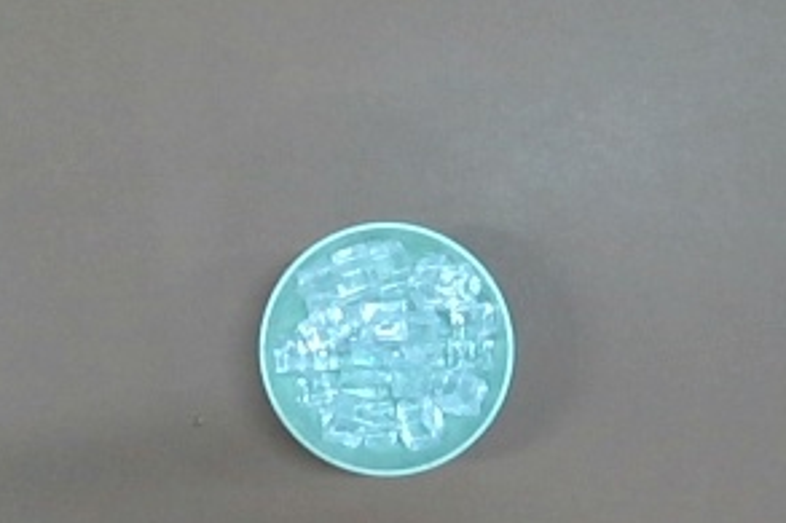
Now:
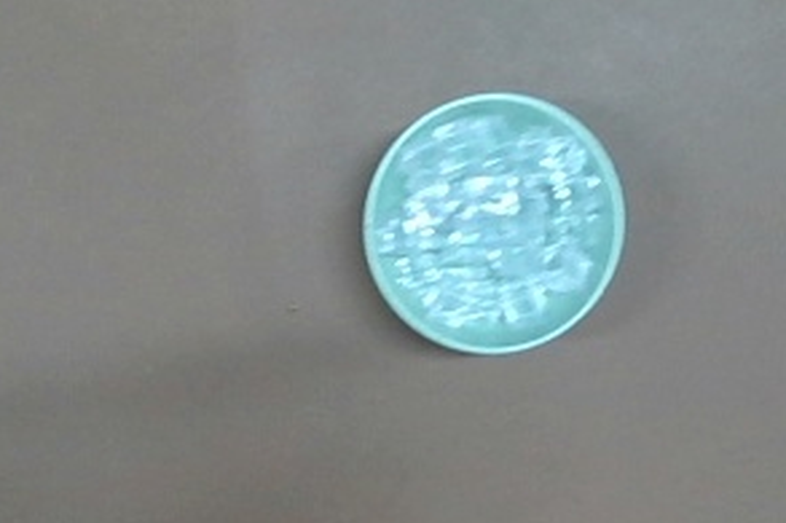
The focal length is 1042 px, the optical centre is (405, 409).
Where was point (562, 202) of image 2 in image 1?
[457, 328]
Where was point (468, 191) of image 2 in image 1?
[360, 316]
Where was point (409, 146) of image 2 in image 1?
[305, 270]
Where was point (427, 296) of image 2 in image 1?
[325, 416]
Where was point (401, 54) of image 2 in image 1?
[306, 180]
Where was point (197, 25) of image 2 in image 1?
[109, 148]
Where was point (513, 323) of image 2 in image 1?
[410, 445]
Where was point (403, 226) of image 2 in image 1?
[298, 348]
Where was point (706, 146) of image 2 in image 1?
[606, 273]
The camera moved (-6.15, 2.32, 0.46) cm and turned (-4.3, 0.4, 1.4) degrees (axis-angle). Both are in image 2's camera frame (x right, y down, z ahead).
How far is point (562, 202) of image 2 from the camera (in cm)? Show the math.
Same point in image 1: (457, 328)
Lens distortion: small
With the camera's turn undone = (457, 328) rotated by (4.3, -0.4, -1.4) degrees = (447, 248)
Parallax in x = 447 − 562 = -115 px
Pixels from centre = 447 − 405 = 42 px
Depth = (focal length × move right − pixels from centre × move ahead) ÷ parallax = (1042 × (-6.15) − 42 × 0.46) ÷ (-115) = (-6408.3 − 19.32) ÷ (-115) = -6427.62 ÷ (-115) = 55.9 cm
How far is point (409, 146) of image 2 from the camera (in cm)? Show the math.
Same point in image 1: (305, 270)
Lens distortion: small
With the camera's turn undone = (305, 270) rotated by (4.3, -0.4, -1.4) degrees = (292, 192)
Parallax in x = 292 − 409 = -117 px
Pixels from centre = 292 − 405 = -113 px
Depth = (focal length × move right − pixels from centre × move ahead) ÷ parallax = (1042 × (-6.15) − (-113) × 0.46) ÷ (-117) = (-6408.3 − (-51.98)) ÷ (-117) = -6356.32 ÷ (-117) = 54.3 cm
